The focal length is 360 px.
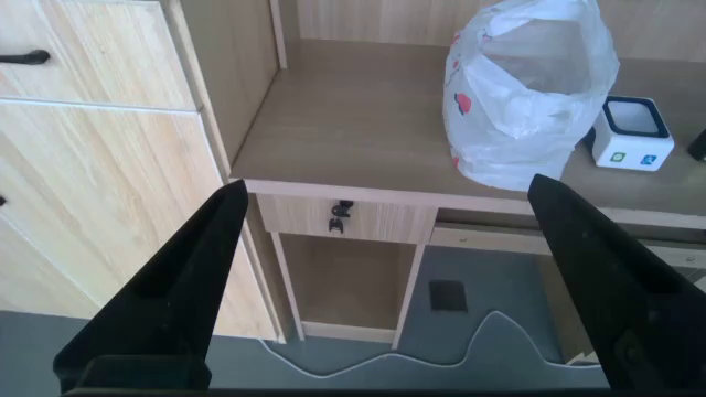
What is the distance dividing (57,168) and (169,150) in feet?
0.652

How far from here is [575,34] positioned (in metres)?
0.580

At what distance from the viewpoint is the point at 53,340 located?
3.310ft

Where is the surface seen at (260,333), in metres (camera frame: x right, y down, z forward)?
(-0.243, 0.329, 0.943)

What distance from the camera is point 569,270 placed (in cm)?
10.4

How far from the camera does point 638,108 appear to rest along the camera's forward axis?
22.72 inches

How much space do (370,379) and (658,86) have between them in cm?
96.2

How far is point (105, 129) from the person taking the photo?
48.4 cm

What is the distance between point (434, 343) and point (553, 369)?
33.8 centimetres

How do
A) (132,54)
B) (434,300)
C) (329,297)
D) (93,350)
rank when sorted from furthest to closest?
1. (434,300)
2. (329,297)
3. (132,54)
4. (93,350)

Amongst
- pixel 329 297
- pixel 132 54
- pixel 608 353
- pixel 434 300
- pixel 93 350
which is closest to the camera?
pixel 93 350

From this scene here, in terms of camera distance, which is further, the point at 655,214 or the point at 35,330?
the point at 35,330

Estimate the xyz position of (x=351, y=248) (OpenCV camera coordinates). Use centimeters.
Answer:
(-0.8, 12.6, 110.0)

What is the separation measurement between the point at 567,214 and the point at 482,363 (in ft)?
3.506

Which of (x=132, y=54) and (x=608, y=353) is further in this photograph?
(x=132, y=54)

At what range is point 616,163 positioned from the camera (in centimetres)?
56.6

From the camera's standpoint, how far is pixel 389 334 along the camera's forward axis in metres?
0.986

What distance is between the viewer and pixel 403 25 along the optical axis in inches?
30.47

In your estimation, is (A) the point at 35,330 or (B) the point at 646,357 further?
(A) the point at 35,330

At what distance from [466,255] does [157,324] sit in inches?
48.64

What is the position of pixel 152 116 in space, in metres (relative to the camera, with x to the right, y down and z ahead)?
(-0.259, -0.117, 0.462)

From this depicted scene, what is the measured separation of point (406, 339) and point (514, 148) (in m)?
0.757

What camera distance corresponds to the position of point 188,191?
0.560 m
